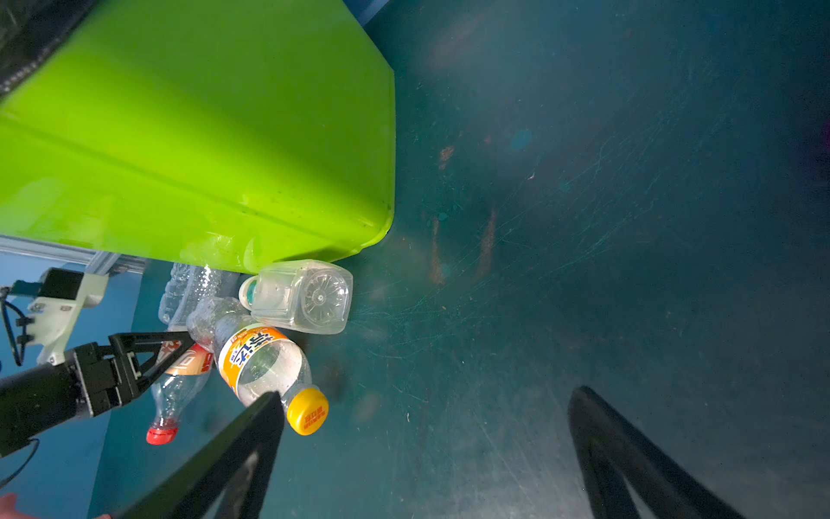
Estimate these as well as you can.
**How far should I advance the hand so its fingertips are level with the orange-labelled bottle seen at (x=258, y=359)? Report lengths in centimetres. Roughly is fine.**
Roughly 13 centimetres.

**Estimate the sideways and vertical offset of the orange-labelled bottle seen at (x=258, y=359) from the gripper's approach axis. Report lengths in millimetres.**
It's 143 millimetres left and 125 millimetres down in the gripper's frame.

